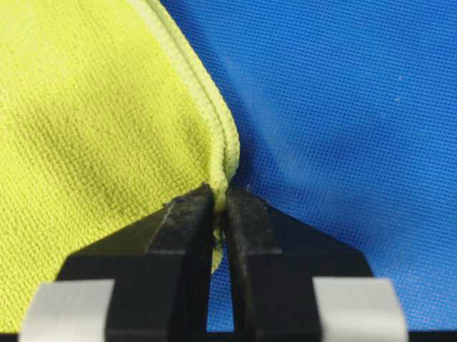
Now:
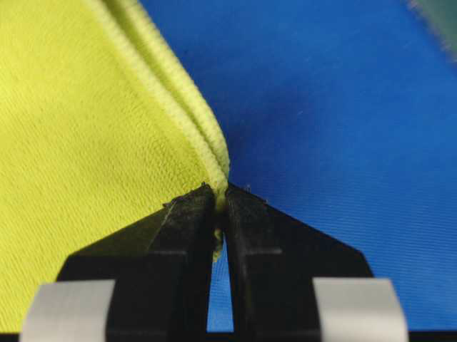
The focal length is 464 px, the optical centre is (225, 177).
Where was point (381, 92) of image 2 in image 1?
out of view
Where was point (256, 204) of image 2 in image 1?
on the gripper
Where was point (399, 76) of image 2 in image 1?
out of view
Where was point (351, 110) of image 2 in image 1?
out of view
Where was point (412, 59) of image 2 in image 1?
out of view
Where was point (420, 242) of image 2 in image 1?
out of view
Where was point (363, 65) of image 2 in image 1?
out of view
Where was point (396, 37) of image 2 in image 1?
out of view
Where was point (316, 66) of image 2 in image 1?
out of view
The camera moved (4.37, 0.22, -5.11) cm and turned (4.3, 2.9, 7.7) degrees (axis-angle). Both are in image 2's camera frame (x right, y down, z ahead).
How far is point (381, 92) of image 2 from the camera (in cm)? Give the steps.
In image 1: out of view, so can't triangulate
Depth by eye ≈ 22.1 cm
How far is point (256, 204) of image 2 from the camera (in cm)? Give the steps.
In image 1: it moves with the camera, so can't triangulate
Depth by eye ≈ 11.7 cm
